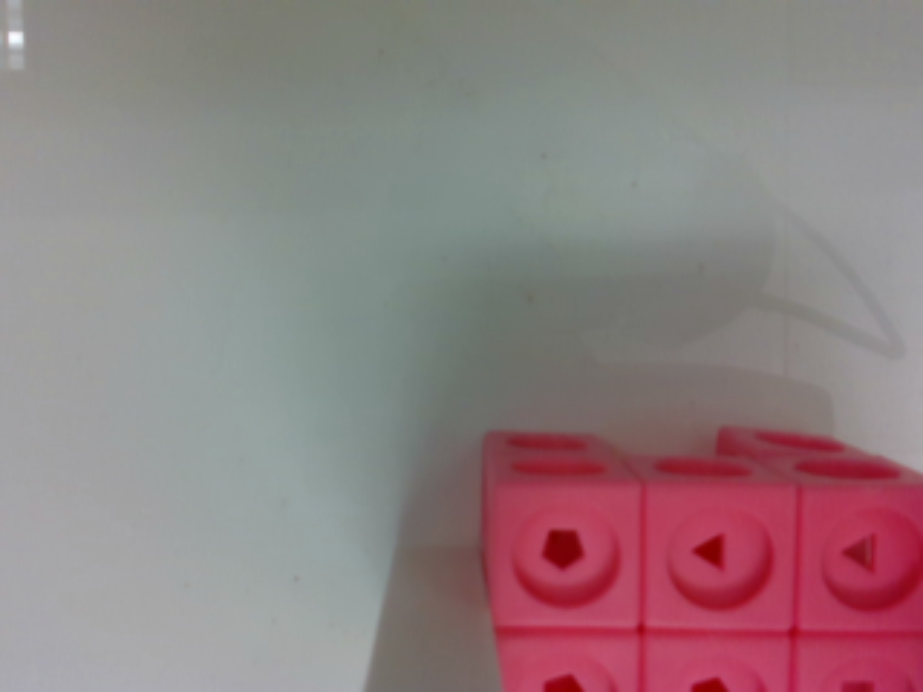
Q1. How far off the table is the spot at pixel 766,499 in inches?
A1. 1.4

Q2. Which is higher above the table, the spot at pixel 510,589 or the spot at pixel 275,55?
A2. spot at pixel 510,589

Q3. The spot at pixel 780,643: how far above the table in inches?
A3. 1.4

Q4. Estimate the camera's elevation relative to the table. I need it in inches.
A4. 5.7

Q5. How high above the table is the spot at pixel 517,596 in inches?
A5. 1.4

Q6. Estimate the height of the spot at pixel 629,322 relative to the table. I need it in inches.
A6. 0.0

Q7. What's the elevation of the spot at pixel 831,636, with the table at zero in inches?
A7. 1.4

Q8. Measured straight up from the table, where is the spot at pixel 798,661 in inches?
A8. 1.4

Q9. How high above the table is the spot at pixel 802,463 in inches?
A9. 1.0

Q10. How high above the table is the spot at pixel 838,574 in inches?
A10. 1.4

